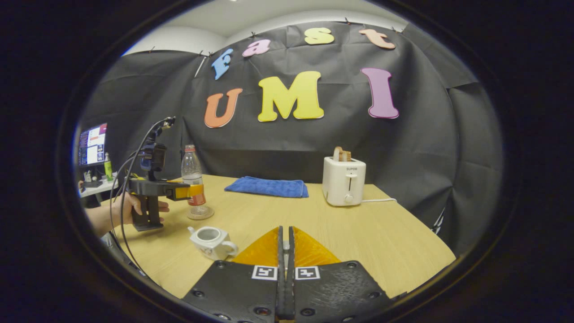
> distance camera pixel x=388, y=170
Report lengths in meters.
Pixel x=388, y=170 sits about 0.552m away.
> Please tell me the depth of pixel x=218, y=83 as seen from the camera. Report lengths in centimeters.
About 81.3cm.
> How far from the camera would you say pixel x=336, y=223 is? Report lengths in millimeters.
It's about 339mm away.
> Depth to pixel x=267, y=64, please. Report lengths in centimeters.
67.9cm, roughly.
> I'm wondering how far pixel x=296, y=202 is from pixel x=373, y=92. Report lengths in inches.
Approximately 24.7in.
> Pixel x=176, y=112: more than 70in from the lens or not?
No
